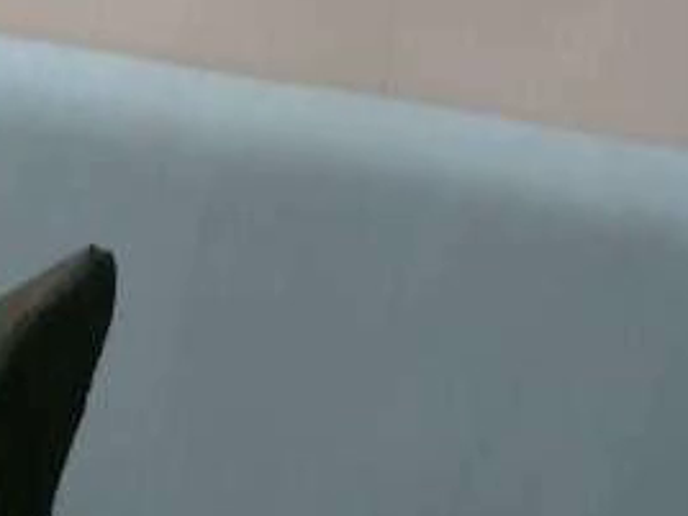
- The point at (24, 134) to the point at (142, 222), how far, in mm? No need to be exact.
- 108mm
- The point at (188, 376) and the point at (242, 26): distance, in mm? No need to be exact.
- 233mm
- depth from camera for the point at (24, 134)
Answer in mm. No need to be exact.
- 696mm
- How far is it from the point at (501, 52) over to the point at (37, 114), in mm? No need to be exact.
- 396mm
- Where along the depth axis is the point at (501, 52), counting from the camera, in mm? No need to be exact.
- 734mm
